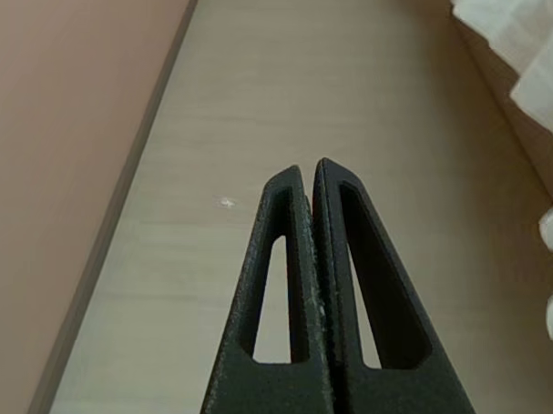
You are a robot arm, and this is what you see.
Does point 46,66 appear deeper in the image than point 290,155? (yes/no) no
Tell me the distance from the viewpoint to point 107,23. 100.8 cm
camera to point 196,214 distance pls 111.9 cm
How much distance lies between point 290,155 and point 495,294, point to point? 50.9 cm
Looking at this photo, what's the depth of point 495,294? 98.7 cm
If you stretched a string from point 196,214 straight to point 107,23, how long would it be? 37.4 cm
Can you tell how far point 5,250 is from the camera? 66.2 cm
